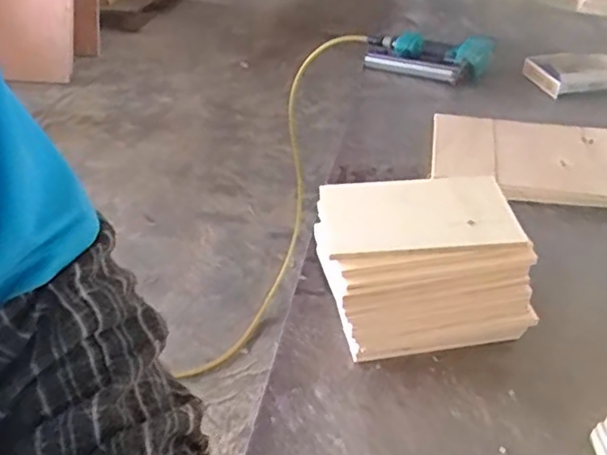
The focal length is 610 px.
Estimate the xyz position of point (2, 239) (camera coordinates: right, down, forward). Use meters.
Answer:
(-0.137, 0.005, 0.280)

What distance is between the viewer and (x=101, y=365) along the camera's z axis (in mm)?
312

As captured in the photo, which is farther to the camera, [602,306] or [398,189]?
[602,306]

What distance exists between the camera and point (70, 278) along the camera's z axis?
1.026 feet

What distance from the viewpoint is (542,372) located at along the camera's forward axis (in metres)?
0.627

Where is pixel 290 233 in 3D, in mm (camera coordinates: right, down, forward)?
(-44, 20, 2007)

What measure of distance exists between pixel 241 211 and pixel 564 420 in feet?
5.336

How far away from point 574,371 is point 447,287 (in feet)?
0.589

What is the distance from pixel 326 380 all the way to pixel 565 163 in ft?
1.783

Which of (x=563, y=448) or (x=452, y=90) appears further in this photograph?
(x=452, y=90)

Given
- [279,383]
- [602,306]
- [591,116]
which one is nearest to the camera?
[279,383]

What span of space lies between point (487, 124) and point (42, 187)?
857mm

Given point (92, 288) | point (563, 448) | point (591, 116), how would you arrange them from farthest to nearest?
point (591, 116)
point (563, 448)
point (92, 288)

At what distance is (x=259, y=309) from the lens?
5.891 feet

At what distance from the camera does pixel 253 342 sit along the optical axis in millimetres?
1774

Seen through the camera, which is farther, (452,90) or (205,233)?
(205,233)

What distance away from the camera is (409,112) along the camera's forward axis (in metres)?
1.102

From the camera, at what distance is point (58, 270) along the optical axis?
31.1 cm

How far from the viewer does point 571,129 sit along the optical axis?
101.7 cm

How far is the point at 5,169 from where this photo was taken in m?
0.282

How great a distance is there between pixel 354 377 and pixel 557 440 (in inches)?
7.80

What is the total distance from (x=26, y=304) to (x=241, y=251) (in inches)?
67.19

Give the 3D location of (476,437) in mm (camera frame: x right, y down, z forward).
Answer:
(163, 198, 578)
